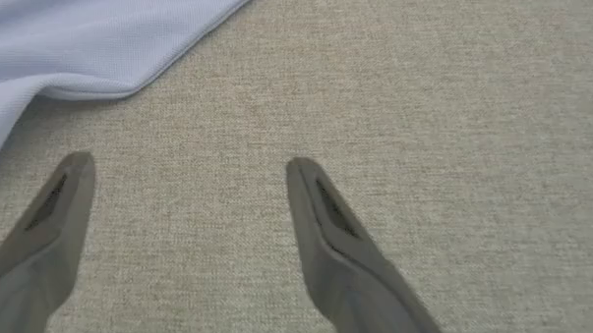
The z-distance from the camera to the surface at (149, 167) is 17 cm.
The surface at (29, 96) and the surface at (388, 0) differ in depth, and the closer of them is the surface at (29, 96).
Measured from the camera, the surface at (218, 330) is 15 cm away.
Of the surface at (156, 325) and the surface at (438, 18), the camera is closer to the surface at (156, 325).
Measured from the camera, the surface at (248, 277) is 16 cm away.
As the crow flies, the surface at (29, 96) to the surface at (438, 18) is 18 cm.
